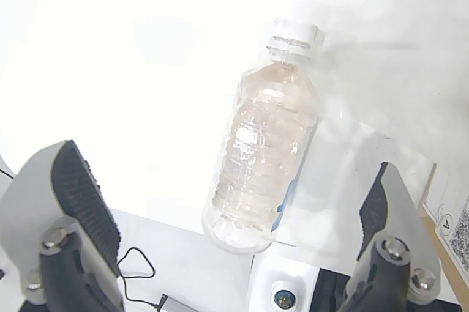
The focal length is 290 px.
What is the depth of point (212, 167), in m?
0.29
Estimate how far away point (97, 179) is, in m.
0.33
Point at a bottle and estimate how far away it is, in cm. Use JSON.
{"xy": [277, 104], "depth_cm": 19.5}
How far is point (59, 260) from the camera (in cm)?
7.6
